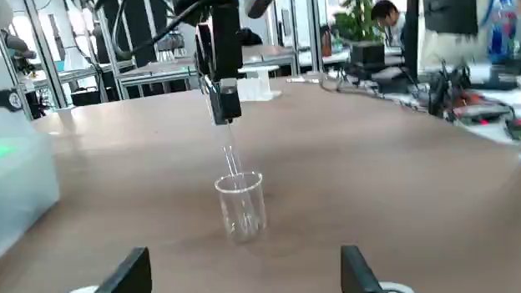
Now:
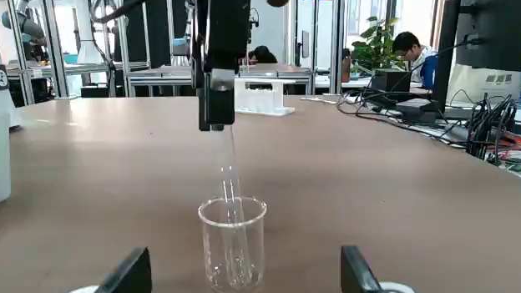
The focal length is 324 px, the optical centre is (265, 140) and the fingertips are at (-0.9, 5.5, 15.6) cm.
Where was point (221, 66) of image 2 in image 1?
[227, 76]
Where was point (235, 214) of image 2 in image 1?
[239, 184]
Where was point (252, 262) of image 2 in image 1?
[257, 217]
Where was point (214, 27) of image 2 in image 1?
[218, 51]
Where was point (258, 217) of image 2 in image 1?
[257, 184]
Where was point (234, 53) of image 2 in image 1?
[235, 66]
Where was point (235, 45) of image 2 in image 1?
[235, 60]
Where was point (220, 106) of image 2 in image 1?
[229, 106]
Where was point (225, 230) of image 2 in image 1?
[234, 197]
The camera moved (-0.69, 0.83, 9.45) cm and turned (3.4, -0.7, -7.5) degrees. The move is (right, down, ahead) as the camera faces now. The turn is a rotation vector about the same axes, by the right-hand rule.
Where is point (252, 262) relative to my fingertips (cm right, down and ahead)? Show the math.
Match in image 1: (257, 217)
Lens distortion: small
Corrected for the turn = (257, 217) rotated by (-3.4, 0.7, 7.5) degrees = (249, 236)
Disparity in y = 236 − 262 = -26 px
Pixels from centre = 236 − 140 = 96 px
Depth = (focal length × move down − pixels from centre × move ahead) / disparity = (324 × 0.83 − 96 × 9.45) / (-26) = (268.92 − 907.2) / (-26) = -638.28 / (-26) = 24.5 cm
Right of the camera = (x − centre x) × depth / focal length = (252 − 265) × 24.5 / 324 = -1.0 cm
Down from the camera = (y − centre y) × depth / focal length = (262 − 140) × 24.5 / 324 = 9.2 cm
From the fingertips = (right, down, depth) − fingertips = (-1.0, 9.2, 24.5) − (-0.9, 5.5, 15.6) = (-0.1, 3.7, 8.9) cm
Is that point where the fingertips would close? no
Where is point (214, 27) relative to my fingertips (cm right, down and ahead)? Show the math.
Match in image 1: (218, 51)
Lens distortion: small
Corrected for the turn = (218, 51) rotated by (-3.4, 0.7, 7.5) degrees = (233, 66)
Disparity in y = 66 − 27 = 39 px
Pixels from centre = 66 − 140 = -74 px
Depth = (focal length × move down − pixels from centre × move ahead) / disparity = (324 × 0.83 − (-74) × 9.45) / 39 = (268.92 − (-699.3)) / 39 = 968.22 / 39 = 24.8 cm
Right of the camera = (x − centre x) × depth / focal length = (214 − 265) × 24.8 / 324 = -3.9 cm
Down from the camera = (y − centre y) × depth / focal length = (27 − 140) × 24.8 / 324 = -8.6 cm
From the fingertips = (right, down, depth) − fingertips = (-3.9, -8.6, 24.8) − (-0.9, 5.5, 15.6) = (-3.0, -14.1, 9.2) cm
Is that point where the fingertips would close? no
